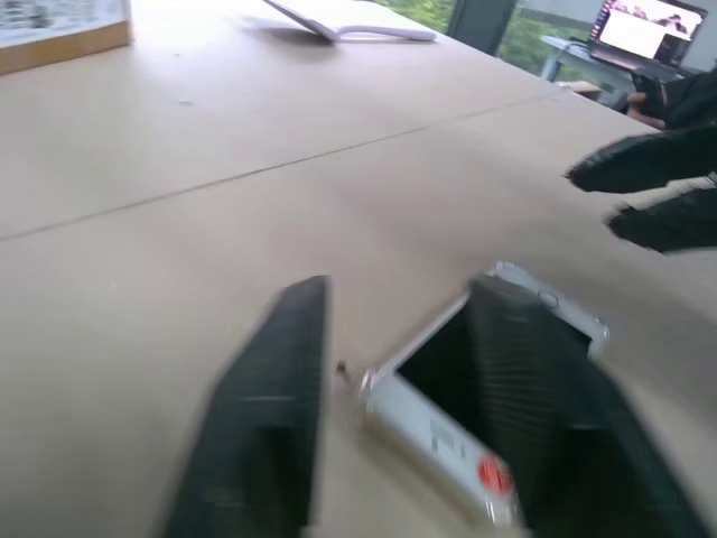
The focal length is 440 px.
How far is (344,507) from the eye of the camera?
0.112m

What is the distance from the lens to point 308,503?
74mm

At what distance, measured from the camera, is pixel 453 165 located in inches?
11.78

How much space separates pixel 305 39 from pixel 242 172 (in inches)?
11.20

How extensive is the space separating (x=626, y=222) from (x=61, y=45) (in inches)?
13.39

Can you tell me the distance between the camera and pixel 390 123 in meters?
0.325

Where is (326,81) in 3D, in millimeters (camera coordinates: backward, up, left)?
(-360, 155, 26)

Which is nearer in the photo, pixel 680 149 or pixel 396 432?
pixel 396 432

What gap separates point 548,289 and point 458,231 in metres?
0.054

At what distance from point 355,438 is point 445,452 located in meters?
0.027

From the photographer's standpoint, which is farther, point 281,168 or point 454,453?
point 281,168

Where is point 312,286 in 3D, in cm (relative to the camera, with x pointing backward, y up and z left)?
(-9.4, -0.3, 1.0)

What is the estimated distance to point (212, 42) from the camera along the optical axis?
36.8cm

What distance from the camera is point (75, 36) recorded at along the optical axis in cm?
27.9

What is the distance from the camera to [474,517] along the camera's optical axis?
12.5 cm

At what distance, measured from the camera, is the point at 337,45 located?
457mm

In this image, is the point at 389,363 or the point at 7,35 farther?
the point at 7,35

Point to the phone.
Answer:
[449, 405]
